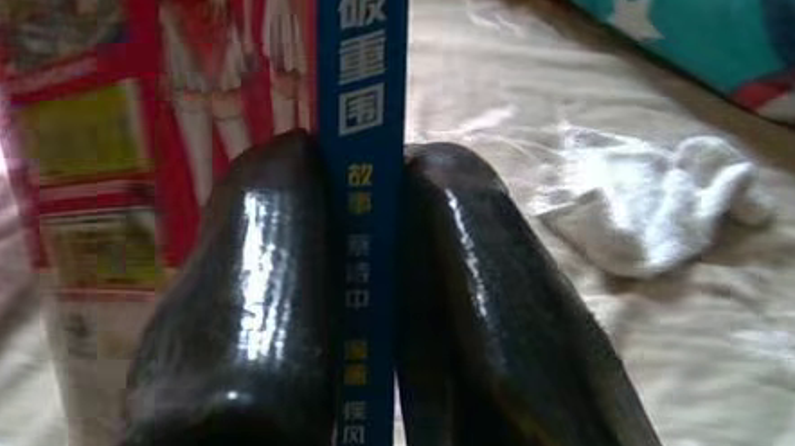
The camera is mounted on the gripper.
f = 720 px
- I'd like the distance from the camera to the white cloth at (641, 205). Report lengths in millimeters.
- The camera is 574 mm from the white cloth at (641, 205).
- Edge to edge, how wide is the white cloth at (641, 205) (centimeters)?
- Approximately 19.6 cm.
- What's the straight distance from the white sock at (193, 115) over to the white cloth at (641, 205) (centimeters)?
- ~51.5 cm
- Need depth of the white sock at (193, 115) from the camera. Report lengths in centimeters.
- Depth: 14.5 cm.
